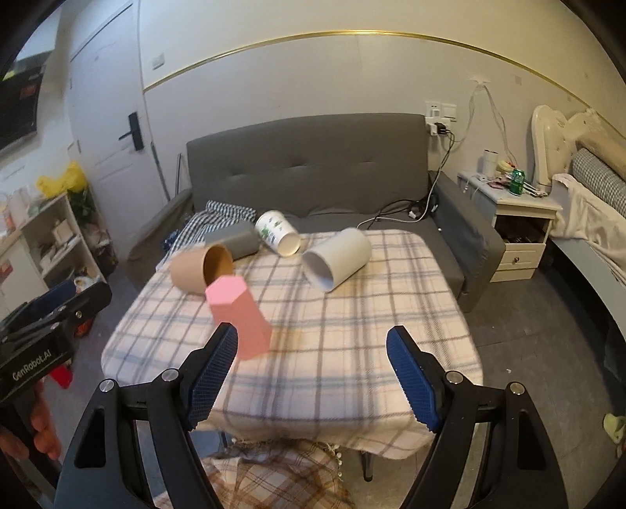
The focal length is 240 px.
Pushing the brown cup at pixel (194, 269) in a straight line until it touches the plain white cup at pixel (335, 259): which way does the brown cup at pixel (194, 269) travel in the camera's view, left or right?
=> right
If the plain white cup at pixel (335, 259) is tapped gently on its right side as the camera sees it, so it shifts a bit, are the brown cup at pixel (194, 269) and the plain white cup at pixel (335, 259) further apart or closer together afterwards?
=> closer together
